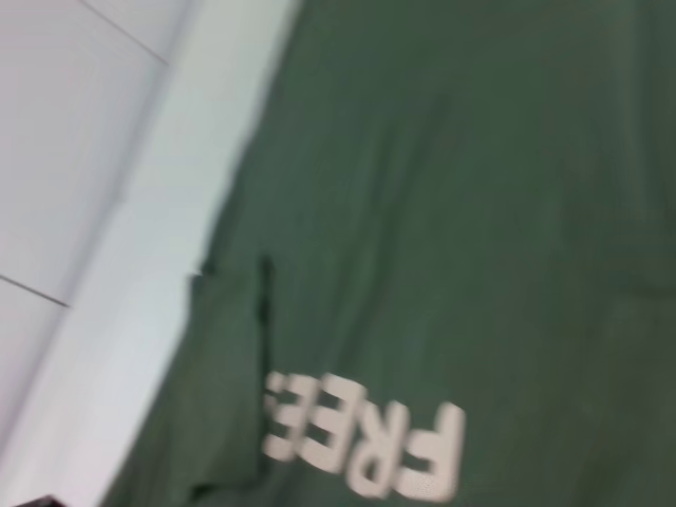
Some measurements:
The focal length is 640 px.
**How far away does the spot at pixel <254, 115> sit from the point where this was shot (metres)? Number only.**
0.623

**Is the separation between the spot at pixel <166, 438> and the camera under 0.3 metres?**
No

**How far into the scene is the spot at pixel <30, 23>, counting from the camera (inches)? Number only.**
33.6

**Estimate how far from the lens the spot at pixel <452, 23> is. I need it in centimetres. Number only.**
44.9

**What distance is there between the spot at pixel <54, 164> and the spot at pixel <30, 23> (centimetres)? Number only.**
18.6

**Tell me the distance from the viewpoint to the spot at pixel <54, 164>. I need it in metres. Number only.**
0.866

